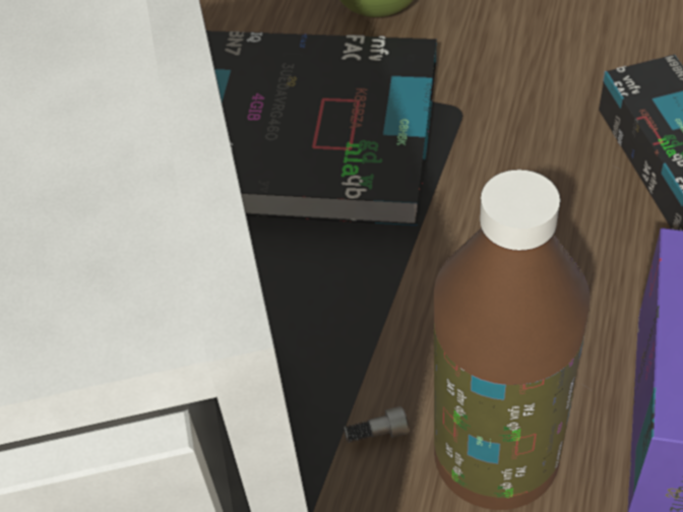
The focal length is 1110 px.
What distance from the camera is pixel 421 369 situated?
62.9cm

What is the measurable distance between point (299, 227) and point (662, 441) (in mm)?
281

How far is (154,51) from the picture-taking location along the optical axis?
1.080 feet

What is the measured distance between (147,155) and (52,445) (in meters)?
0.083

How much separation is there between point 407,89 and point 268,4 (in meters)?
0.161

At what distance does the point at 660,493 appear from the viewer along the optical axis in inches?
21.26

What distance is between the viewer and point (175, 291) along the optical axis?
0.899ft

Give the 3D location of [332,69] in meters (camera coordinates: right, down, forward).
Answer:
(-0.006, -0.127, 0.755)

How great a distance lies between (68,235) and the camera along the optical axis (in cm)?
28.8

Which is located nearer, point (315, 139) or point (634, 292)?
point (634, 292)

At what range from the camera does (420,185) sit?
2.339 ft

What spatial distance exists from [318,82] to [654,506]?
35.5 cm

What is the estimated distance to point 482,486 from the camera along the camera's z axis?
555 mm

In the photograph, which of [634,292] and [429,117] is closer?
[634,292]

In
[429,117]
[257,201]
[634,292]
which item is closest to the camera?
[634,292]

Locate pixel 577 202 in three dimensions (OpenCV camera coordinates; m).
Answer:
(0.148, -0.034, 0.697)

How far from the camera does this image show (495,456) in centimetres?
52.8
